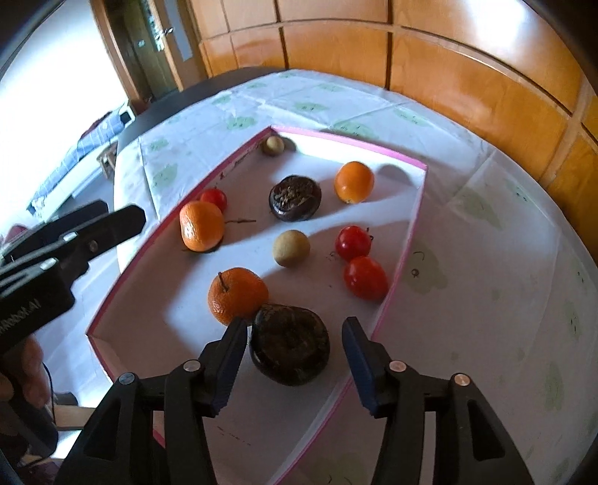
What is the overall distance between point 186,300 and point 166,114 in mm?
560

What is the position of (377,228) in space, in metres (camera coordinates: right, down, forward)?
(0.069, -0.027, 0.182)

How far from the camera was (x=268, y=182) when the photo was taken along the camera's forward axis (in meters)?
0.23

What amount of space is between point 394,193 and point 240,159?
0.539 ft

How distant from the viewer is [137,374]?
139mm

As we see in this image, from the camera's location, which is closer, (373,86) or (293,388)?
(293,388)

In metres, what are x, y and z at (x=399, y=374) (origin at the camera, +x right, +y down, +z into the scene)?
(0.038, 0.041, 0.070)

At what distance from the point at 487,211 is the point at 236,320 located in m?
0.27

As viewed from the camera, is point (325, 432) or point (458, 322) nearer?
point (325, 432)

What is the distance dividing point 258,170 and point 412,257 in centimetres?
18.0

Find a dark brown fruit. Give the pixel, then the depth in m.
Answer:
[290, 343], 0.115 m

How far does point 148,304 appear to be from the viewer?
170 millimetres

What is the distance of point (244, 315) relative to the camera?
132 mm

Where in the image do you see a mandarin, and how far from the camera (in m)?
[201, 226], 0.164 m

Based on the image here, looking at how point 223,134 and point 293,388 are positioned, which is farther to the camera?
point 223,134

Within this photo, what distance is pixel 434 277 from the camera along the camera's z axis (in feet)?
0.52

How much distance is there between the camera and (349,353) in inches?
3.94

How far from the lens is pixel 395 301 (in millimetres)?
153

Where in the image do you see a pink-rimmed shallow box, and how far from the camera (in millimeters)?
[407, 239], 142 millimeters

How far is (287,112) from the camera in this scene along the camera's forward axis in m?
0.32
